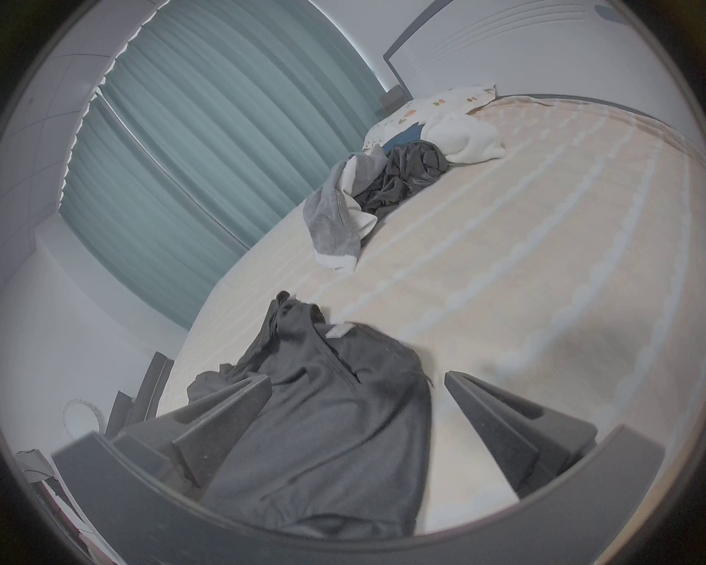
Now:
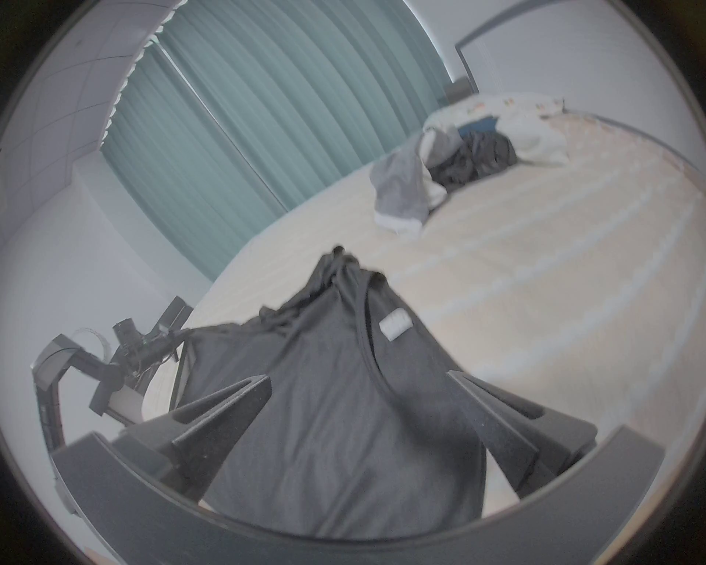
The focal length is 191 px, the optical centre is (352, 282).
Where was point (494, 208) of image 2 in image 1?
[425, 226]
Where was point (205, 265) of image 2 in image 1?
[180, 316]
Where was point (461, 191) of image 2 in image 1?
[394, 212]
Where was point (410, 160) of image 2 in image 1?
[331, 196]
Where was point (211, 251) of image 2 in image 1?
[182, 300]
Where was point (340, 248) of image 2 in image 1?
[284, 294]
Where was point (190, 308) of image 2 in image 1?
[171, 361]
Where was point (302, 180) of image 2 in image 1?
[258, 216]
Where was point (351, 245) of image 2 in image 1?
[295, 288]
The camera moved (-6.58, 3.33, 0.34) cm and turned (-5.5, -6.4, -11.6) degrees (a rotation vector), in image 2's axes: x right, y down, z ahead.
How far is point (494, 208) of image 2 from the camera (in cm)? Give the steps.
In image 1: (425, 226)
Lens distortion: too large to triangulate
Estimated depth: about 24.3 cm
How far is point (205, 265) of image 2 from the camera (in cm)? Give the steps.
In image 1: (180, 316)
Lens distortion: too large to triangulate
Estimated depth: about 213.5 cm
